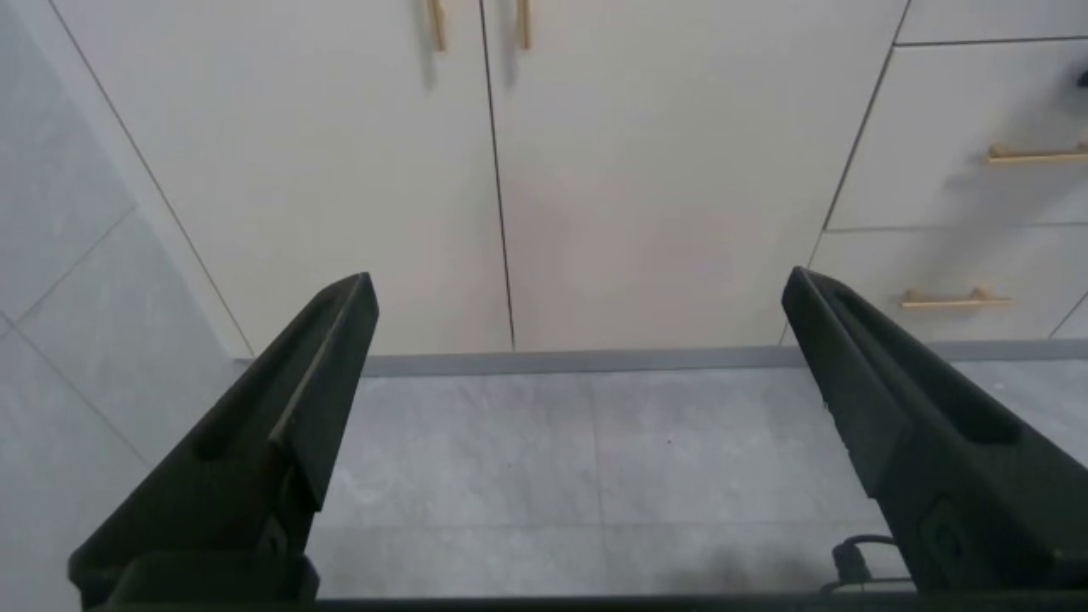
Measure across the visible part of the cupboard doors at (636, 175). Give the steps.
True span ~ 41.1 cm
Edge pixels: (502, 175), (840, 175)
Span in the image = 840 - 502 = 338 px
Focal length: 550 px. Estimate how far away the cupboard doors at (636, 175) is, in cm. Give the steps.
Distance = focal length * true span / span in the image = 550 * 41.1 / 338 = 66.9 cm
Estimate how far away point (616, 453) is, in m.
0.861
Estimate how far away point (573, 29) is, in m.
0.537
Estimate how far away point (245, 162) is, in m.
0.624
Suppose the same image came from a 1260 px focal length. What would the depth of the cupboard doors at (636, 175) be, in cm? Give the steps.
Distance = focal length * true span / span in the image = 1260 * 41.1 / 338 = 153.2 cm
